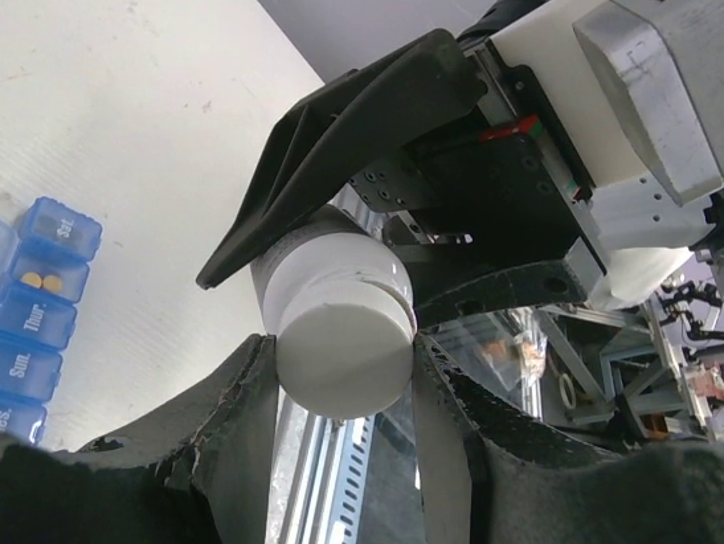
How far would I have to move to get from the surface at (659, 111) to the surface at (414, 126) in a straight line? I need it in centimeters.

roughly 6.4 cm

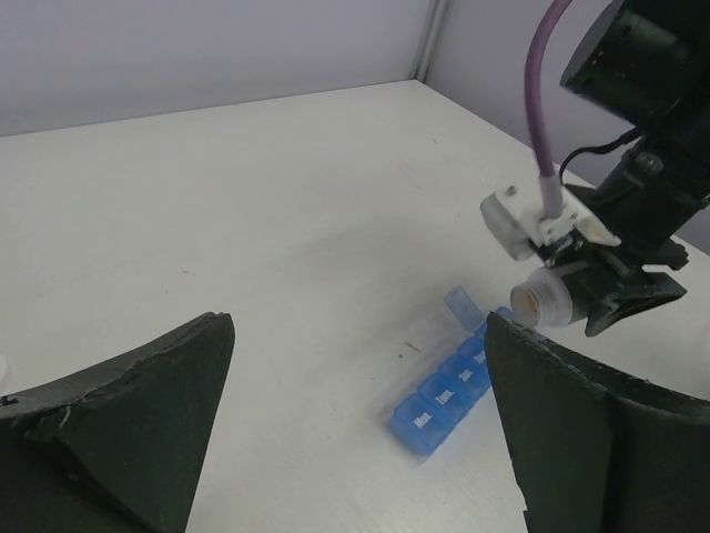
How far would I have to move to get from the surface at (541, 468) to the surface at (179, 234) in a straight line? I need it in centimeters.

roughly 40.0 cm

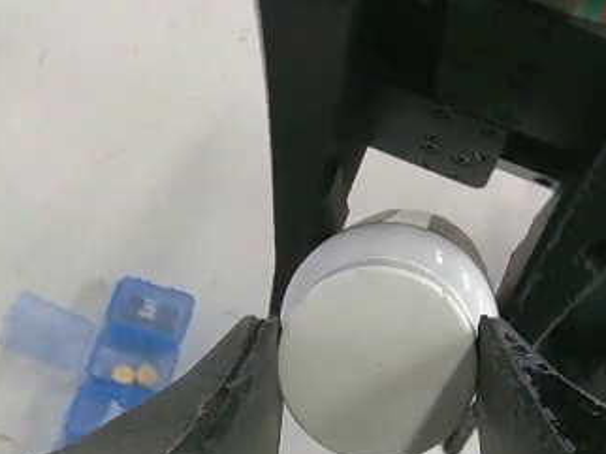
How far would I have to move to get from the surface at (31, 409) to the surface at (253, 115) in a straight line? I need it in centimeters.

roughly 22.6 cm

